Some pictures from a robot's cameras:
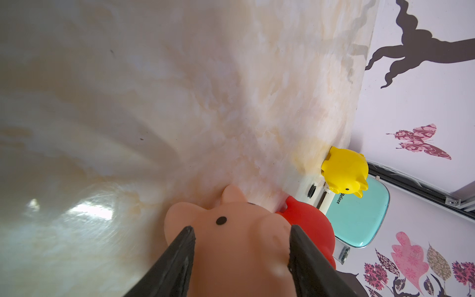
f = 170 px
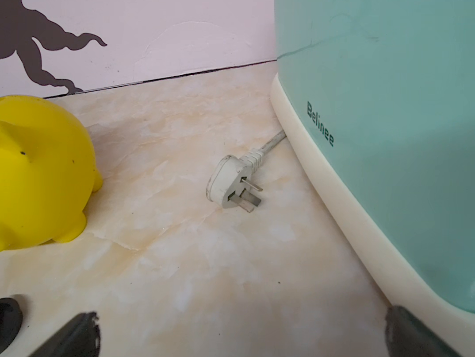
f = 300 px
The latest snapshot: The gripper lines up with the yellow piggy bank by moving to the left.
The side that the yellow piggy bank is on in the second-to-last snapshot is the right.
